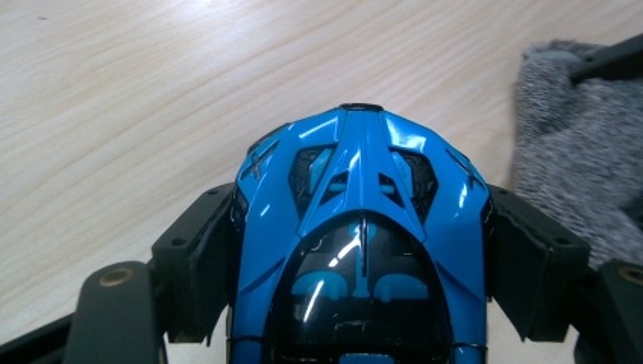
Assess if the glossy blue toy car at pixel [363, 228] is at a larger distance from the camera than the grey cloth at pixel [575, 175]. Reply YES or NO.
NO
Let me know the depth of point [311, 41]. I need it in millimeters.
202 millimeters
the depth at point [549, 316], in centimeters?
6.6 centimeters
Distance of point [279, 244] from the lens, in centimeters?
7.0 centimeters
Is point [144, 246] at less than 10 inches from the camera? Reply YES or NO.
YES
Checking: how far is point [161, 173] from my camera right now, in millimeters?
166 millimeters
